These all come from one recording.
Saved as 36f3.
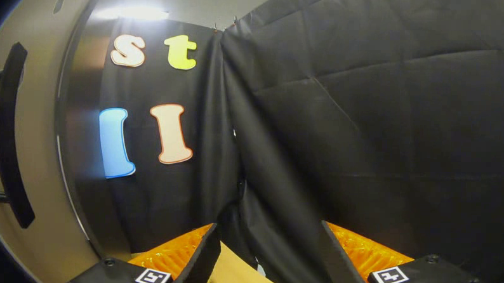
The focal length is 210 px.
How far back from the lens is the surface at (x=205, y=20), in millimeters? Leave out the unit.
1254
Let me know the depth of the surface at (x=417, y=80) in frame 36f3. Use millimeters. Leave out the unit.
411
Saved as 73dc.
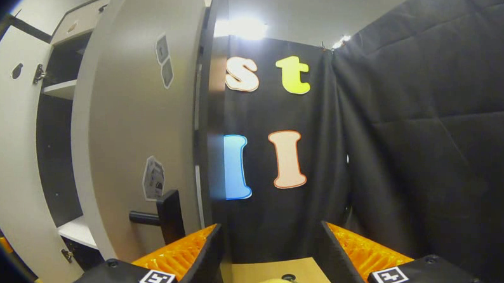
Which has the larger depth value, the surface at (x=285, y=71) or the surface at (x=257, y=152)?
surface at (x=285, y=71)
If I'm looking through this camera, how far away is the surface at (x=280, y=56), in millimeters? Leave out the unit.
1089
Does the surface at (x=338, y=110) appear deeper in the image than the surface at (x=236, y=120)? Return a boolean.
true
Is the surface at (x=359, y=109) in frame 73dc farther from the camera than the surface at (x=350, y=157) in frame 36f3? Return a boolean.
true
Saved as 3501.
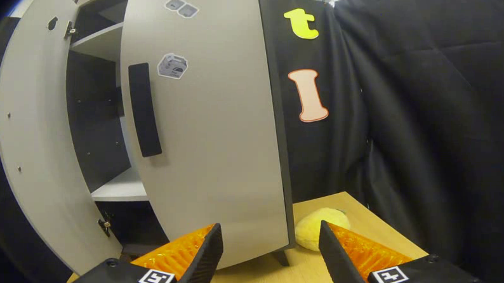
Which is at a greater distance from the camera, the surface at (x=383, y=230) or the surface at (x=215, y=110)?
surface at (x=383, y=230)
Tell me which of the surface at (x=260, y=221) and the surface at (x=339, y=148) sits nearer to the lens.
surface at (x=260, y=221)
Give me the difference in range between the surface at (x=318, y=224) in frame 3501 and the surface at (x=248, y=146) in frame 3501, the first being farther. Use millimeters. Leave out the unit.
217
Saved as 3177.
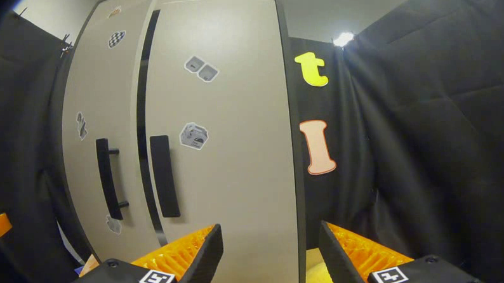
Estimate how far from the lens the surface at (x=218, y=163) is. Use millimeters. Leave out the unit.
338
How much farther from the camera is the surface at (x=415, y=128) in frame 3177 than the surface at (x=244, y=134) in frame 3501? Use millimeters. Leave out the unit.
339
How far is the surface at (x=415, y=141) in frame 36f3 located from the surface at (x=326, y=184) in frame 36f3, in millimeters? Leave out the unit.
361
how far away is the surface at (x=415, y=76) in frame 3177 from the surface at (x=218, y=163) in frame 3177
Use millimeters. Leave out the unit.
934
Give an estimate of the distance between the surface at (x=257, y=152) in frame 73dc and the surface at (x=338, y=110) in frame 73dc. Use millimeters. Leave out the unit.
536
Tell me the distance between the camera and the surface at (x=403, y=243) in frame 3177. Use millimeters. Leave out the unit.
666
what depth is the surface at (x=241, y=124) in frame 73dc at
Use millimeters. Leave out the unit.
912
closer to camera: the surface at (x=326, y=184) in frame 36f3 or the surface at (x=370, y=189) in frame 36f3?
surface at (x=370, y=189) in frame 36f3
